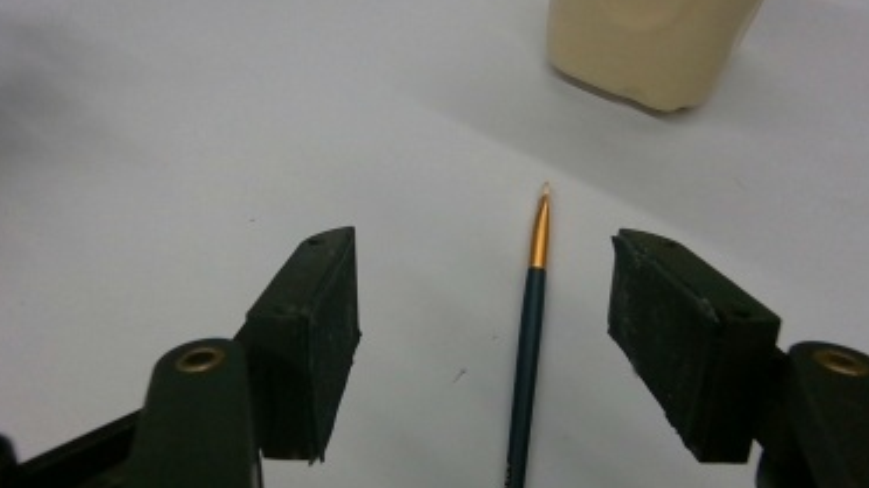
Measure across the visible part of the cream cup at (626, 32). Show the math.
Actual size ~ 8.2 cm
Edge pixels: (547, 32), (744, 32)
Apparent size = 744 - 547 = 197 px
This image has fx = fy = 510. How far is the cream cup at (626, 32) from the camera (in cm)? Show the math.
Distance = focal length * actual size / apparent size = 510 * 8.2 / 197 = 21.2 cm
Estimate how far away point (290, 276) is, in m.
0.08
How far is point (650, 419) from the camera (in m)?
0.17
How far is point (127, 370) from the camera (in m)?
0.19
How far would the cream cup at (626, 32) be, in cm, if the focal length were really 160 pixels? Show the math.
Distance = focal length * actual size / apparent size = 160 * 8.2 / 197 = 6.7 cm
